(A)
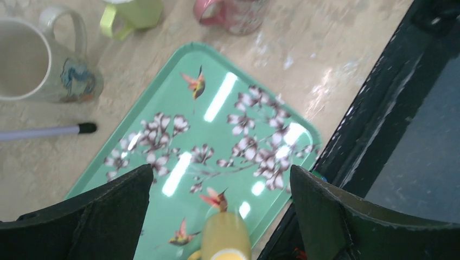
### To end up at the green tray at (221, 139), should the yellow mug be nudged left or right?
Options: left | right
right

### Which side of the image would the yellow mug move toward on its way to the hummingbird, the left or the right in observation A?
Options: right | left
right

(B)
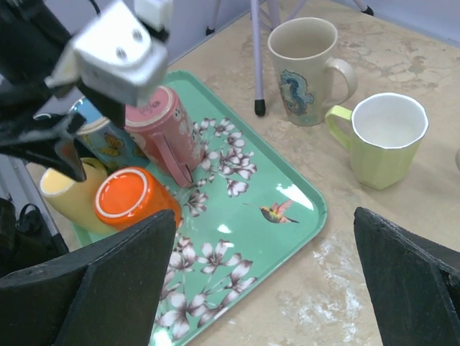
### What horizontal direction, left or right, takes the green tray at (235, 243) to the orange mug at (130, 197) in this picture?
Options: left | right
left

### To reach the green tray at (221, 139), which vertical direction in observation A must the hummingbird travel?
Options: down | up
up

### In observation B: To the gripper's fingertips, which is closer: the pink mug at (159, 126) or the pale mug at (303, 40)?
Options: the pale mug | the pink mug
the pink mug

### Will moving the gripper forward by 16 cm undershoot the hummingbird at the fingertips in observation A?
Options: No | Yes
No

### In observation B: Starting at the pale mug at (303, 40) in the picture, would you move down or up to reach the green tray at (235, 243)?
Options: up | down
down

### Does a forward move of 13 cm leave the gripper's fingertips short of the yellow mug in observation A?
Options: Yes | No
Yes

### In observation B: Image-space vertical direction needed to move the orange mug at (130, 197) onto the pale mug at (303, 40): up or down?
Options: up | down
up

